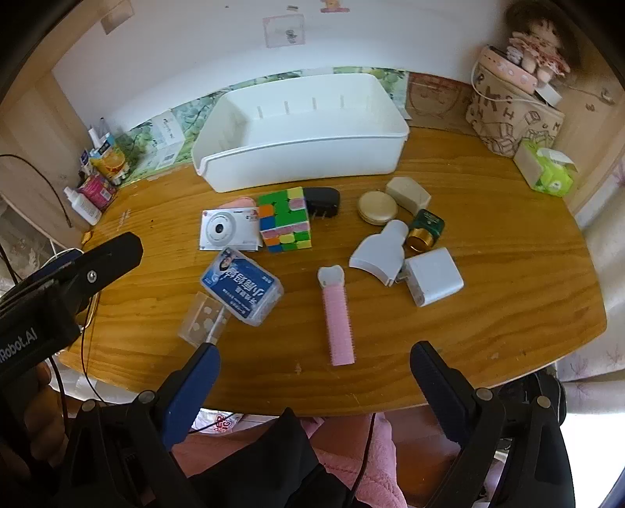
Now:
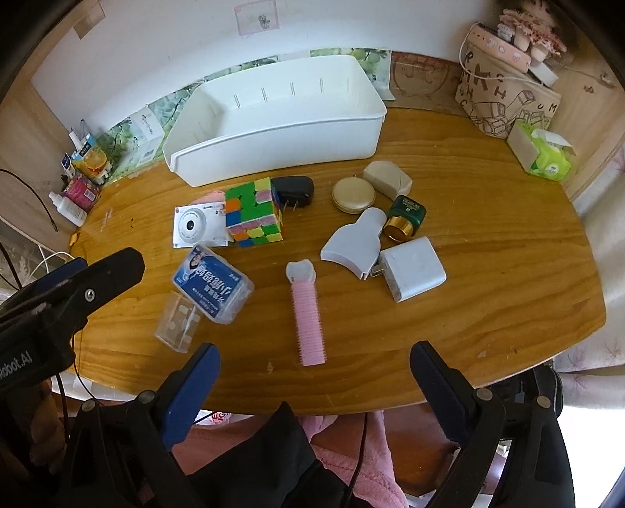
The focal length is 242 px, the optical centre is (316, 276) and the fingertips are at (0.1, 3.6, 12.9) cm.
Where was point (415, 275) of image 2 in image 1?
[436, 282]
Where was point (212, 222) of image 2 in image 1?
[242, 226]
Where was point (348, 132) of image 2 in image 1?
[372, 149]
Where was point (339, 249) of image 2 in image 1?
[366, 257]
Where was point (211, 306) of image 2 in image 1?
[242, 306]
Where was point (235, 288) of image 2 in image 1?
[268, 290]
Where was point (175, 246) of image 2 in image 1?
[201, 248]
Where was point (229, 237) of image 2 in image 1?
[259, 242]
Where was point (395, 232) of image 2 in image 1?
[417, 243]
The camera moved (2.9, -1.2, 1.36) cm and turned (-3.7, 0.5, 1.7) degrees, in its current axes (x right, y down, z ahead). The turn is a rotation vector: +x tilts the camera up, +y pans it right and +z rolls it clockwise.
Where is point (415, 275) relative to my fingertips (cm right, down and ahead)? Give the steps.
In image 1: (436, 282)
Lens distortion: too large to triangulate
Depth by eye ~ 22.1 cm
Right of the camera ~ 9.6 cm
Down from the camera ~ -0.1 cm
From the fingertips = (right, down, depth) - fingertips = (9.6, -0.1, 22.1) - (0.1, 3.6, 12.9) = (9.5, -3.7, 9.2) cm
Is that point where the fingertips would close? no
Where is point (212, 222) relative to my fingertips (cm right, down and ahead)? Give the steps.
In image 1: (242, 226)
Lens distortion: too large to triangulate
Depth by eye ~ 26.7 cm
Right of the camera ~ -12.5 cm
Down from the camera ~ -6.5 cm
From the fingertips = (right, down, depth) - fingertips = (-12.5, -6.5, 26.7) - (0.1, 3.6, 12.9) = (-12.6, -10.1, 13.8) cm
Is that point where the fingertips would close? no
